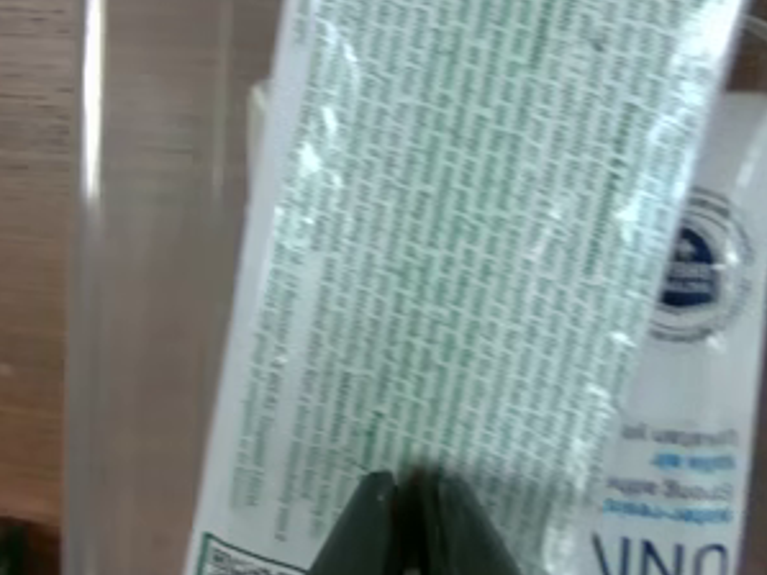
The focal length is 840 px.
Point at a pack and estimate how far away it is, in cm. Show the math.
Location: (465, 209)
Edge pixels: (243, 244), (644, 319)
Size in the image = sqrt((644 - 243)^2 + (319 - 244)^2) = 408 px
Actual size: about 5.6 cm
Depth = focal length * actual size / size in the image = 840 * 5.6 / 408 = 11.5 cm
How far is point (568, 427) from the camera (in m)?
0.110
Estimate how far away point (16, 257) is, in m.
0.226
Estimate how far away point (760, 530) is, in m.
0.197
